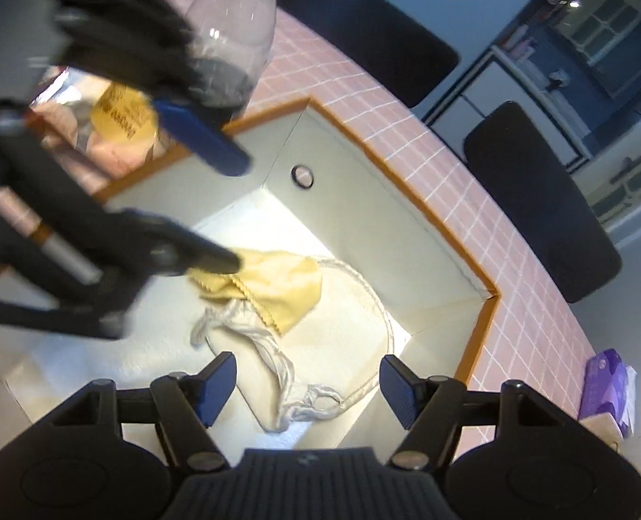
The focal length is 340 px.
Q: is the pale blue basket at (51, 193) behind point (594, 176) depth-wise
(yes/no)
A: no pale blue basket in this image
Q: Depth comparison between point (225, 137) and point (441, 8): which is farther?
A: point (441, 8)
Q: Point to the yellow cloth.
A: (278, 285)
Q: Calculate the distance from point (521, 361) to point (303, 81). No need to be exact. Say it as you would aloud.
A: fifty centimetres
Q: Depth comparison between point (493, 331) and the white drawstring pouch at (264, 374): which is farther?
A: point (493, 331)
